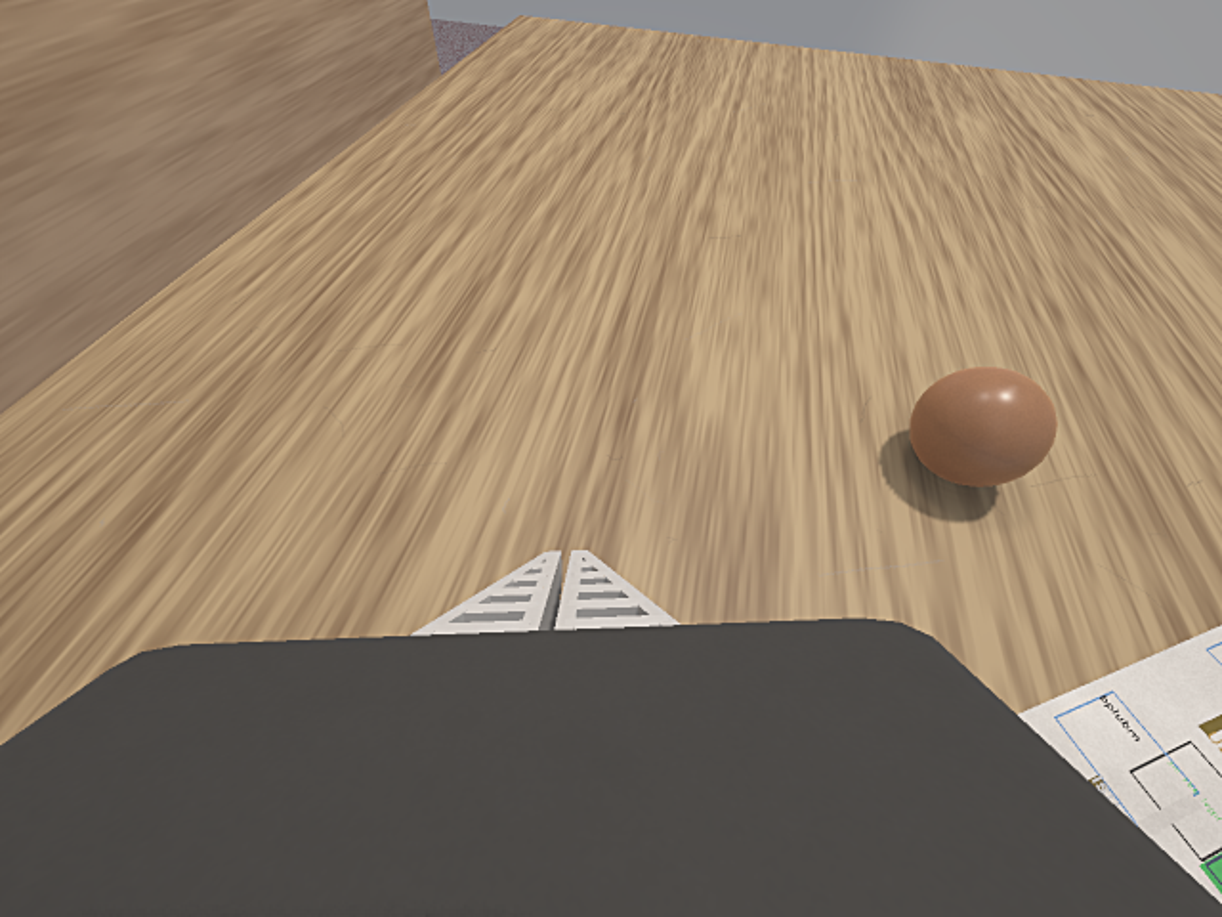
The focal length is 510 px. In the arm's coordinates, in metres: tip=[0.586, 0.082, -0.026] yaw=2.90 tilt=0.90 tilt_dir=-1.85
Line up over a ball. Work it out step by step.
Ball: at (982, 426)
Going straight down, the gripper lands at: (569, 600)
Offset right in the image ≈ 0.134 m
Offset up in the image ≈ 0.041 m
Image right, in the arm's axes = (cos(yaw), sin(yaw)) = (cos(2.90), sin(2.90)) = (-0.971, 0.239)
Image up, in the arm's axes = (-sin(yaw), cos(yaw)) = (-0.239, -0.971)
Move = offset right × image right + offset up × image up = 0.134 × (-0.971, 0.239) + 0.041 × (-0.239, -0.971) = (-0.140, -0.008) m
New position = tip + move = (0.586, 0.082) + (-0.140, -0.008) = (0.446, 0.074) m
Length of the move = √((-0.140)² + (-0.008)²) = 0.140 m
Lined up before moving (within 0.02 m)? 0.140 ≥ 0.02, so no
